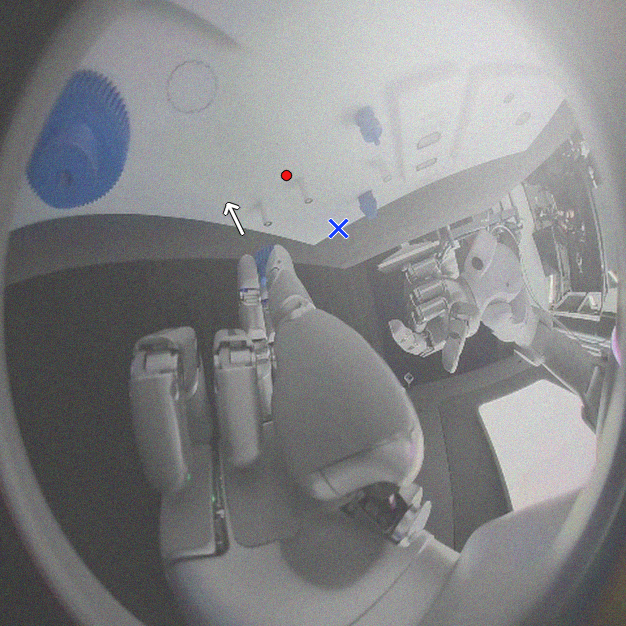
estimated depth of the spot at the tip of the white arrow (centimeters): 12.7
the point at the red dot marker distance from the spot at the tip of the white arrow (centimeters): 5.1
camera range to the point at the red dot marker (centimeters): 12.3
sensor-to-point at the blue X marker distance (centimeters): 26.8
